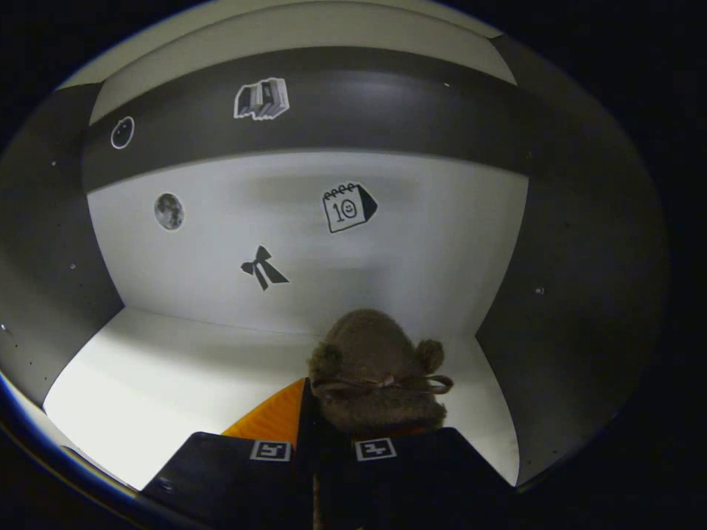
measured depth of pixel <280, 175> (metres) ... 0.17
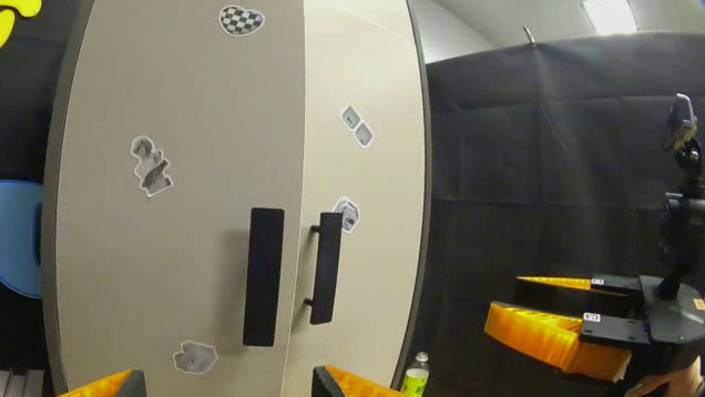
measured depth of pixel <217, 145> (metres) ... 0.34
